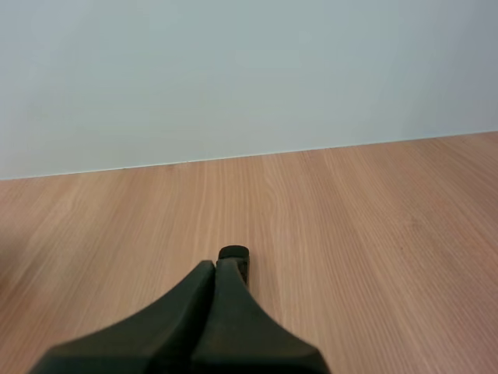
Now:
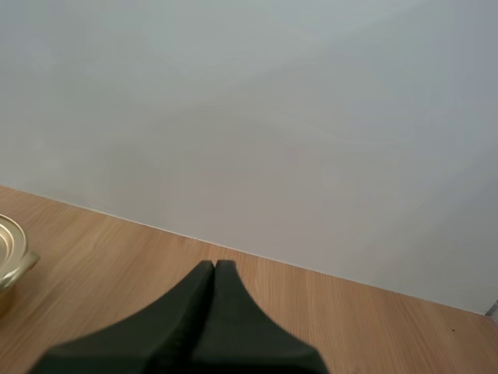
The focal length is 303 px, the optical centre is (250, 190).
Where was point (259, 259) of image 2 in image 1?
[264, 157]
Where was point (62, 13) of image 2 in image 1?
out of view
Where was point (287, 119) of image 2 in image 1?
out of view
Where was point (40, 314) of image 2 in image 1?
[26, 284]
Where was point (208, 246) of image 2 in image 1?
[202, 164]
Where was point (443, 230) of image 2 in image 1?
[470, 30]
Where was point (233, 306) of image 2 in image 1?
on the gripper
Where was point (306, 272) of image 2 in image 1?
[322, 152]
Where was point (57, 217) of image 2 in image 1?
[25, 192]
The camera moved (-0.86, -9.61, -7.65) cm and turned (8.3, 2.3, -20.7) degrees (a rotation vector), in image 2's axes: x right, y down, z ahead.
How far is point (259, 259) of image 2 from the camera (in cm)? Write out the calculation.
Same point in image 1: (264, 157)
Lens distortion: small
Corrected for the turn = (264, 157) rotated by (-8.3, -2.3, 20.7) degrees = (255, 205)
Disparity in y = 205 - 259 = -54 px
Pixels from centre = 205 - 190 = 15 px
Depth = (focal length · move down - pixels from centre · move ahead) / disparity = (303 · (-9.61) - 15 · (-7.65)) / (-54) = (-2911.83 - (-114.75)) / (-54) = -2797.08 / (-54) = 51.8 cm
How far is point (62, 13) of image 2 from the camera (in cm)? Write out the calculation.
Same point in image 1: out of view, so can't triangulate
Estimated depth ≈ 37.0 cm
